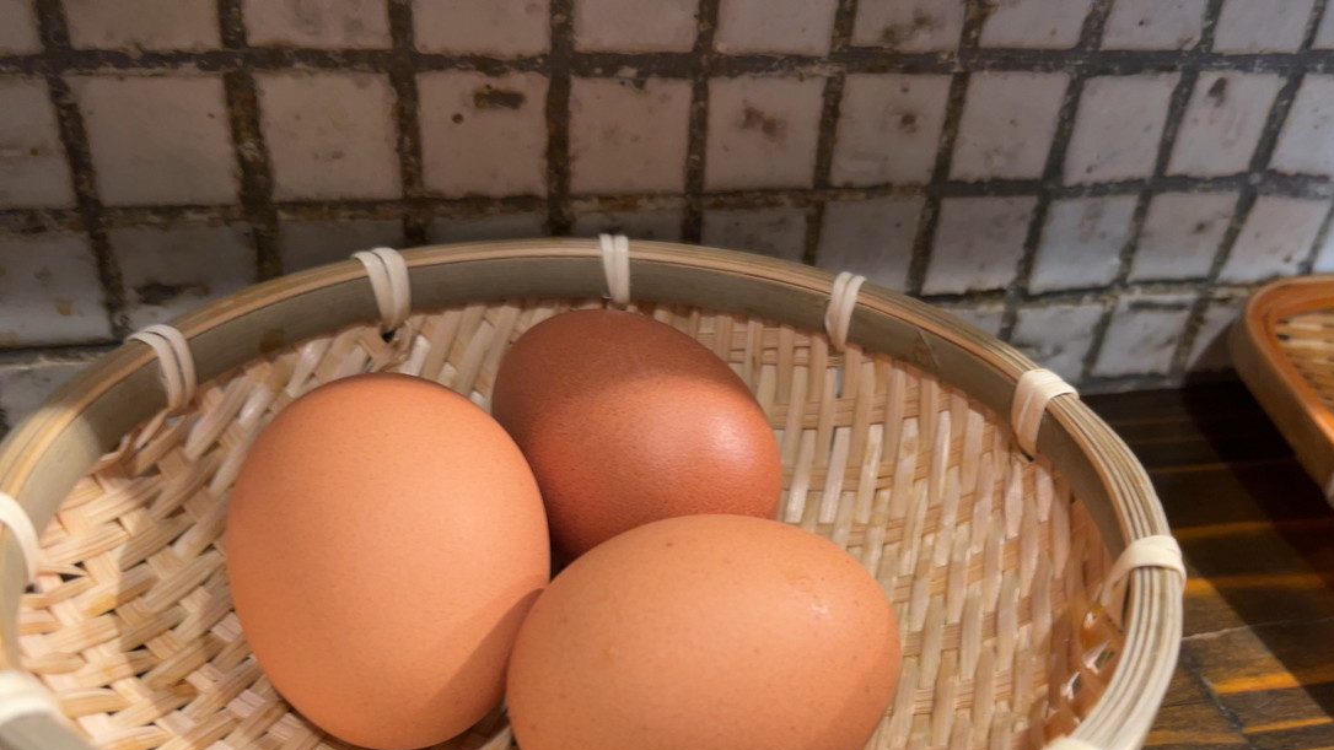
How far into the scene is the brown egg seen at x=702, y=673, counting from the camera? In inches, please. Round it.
Approximately 8 inches.
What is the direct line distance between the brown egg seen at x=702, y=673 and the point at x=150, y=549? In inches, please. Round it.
Approximately 4 inches.
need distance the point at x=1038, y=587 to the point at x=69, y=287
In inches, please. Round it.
Approximately 7 inches.
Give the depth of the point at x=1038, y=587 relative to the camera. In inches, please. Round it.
Approximately 10 inches.
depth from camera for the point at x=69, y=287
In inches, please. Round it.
Approximately 11 inches.
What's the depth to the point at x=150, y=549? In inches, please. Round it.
Approximately 10 inches.
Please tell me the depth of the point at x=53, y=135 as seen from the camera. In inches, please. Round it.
Approximately 10 inches.
